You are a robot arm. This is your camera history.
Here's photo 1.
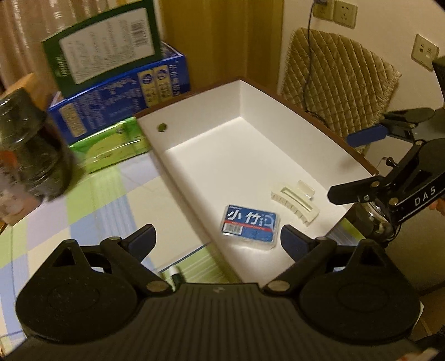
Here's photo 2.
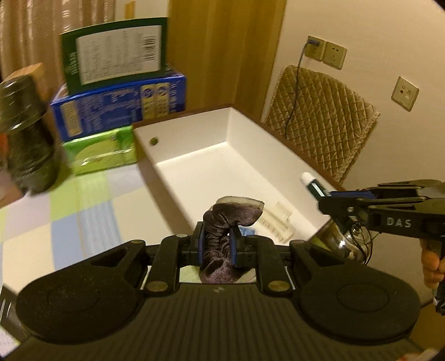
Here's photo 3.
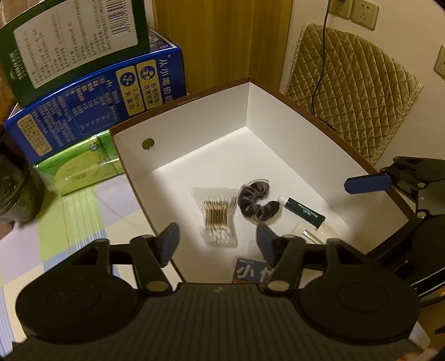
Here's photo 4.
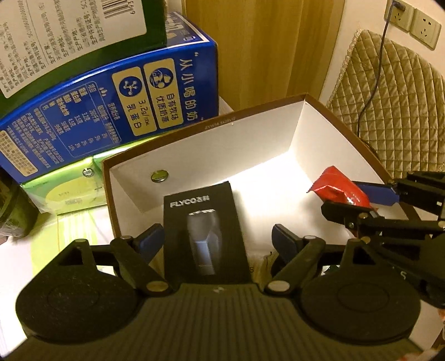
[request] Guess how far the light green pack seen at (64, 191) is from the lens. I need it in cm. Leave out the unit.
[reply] 21.0
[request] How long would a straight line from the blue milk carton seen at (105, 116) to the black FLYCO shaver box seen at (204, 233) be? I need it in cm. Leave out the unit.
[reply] 14.5
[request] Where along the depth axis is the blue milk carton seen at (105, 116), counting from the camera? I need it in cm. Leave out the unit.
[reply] 16.9
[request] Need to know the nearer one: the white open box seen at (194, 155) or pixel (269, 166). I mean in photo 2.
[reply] pixel (269, 166)
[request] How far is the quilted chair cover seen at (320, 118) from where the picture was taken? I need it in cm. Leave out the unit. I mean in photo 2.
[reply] 68.0
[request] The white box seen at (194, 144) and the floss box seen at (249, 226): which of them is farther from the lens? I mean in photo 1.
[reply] white box
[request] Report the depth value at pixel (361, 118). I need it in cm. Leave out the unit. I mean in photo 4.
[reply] 49.9
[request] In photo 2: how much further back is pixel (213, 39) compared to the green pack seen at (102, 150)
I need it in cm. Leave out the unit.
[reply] 9.5
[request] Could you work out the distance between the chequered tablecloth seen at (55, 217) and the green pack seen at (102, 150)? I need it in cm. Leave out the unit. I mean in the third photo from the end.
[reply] 17.5
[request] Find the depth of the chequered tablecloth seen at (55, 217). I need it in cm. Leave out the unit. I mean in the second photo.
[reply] 31.2
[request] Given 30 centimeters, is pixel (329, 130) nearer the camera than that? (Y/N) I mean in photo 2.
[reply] N
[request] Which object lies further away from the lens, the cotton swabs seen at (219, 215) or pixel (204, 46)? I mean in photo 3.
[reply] pixel (204, 46)
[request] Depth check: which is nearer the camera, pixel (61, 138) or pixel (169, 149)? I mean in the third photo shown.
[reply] pixel (61, 138)
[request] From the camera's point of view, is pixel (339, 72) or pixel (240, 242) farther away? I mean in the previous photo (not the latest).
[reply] pixel (339, 72)
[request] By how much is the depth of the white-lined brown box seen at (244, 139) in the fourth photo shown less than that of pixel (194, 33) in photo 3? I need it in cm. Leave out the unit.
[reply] 11.9
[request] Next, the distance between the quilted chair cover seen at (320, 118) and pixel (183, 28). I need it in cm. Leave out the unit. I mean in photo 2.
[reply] 55.4
